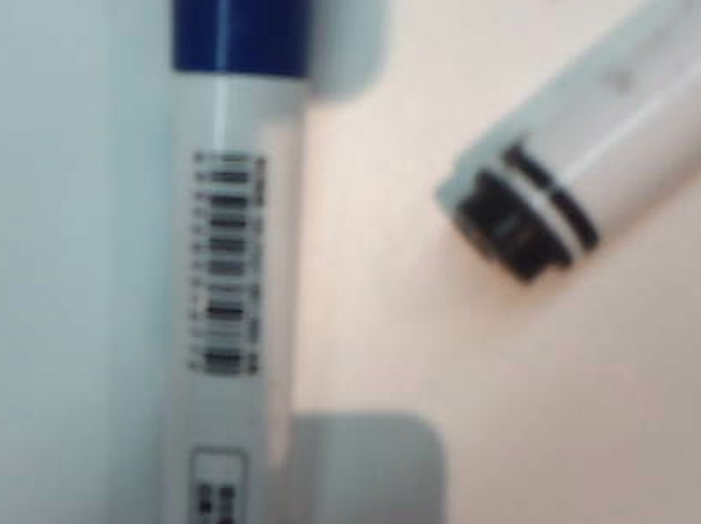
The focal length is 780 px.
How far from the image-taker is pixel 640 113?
0.085m

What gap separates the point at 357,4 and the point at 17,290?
5.3 cm

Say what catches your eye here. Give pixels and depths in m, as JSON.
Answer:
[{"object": "barrel", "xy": [228, 370], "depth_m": 0.082}]

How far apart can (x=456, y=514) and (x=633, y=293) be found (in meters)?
0.037

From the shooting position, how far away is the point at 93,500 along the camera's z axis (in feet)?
0.325

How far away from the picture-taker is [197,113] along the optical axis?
7.7 cm

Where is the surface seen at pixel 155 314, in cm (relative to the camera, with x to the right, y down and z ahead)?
(-2.4, 0.6, 9.5)

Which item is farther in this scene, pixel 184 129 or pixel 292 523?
pixel 292 523

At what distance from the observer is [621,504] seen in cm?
10.8

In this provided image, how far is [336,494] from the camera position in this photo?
0.103 meters

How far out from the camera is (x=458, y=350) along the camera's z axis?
10.0cm

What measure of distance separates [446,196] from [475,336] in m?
0.019

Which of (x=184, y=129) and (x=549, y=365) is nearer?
(x=184, y=129)

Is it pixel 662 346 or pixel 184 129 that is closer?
pixel 184 129

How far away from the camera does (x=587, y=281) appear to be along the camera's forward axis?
0.329ft

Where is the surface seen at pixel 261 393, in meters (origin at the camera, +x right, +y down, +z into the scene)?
(-0.010, 0.014, 0.083)

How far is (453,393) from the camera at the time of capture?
0.102 m
